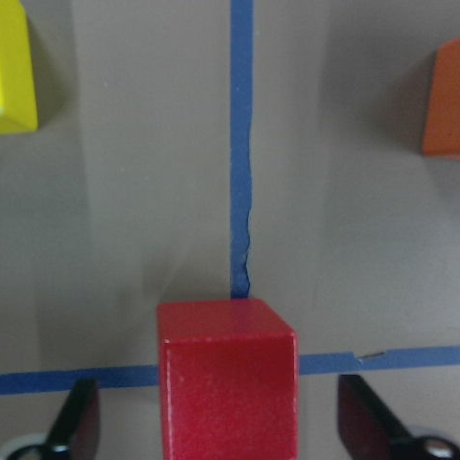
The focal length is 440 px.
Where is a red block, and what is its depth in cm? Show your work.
Position in the image: (226, 379)
Endpoints: (159, 379), (297, 379)
Size in pixels = 297 - 159 = 138 px
Physical size ≈ 5.0 cm
Depth = focal length · physical size / size in pixels = 440 · 5.0 / 138 = 15.9 cm
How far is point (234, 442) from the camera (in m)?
0.161
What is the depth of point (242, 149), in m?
0.195
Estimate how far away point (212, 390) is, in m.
0.158
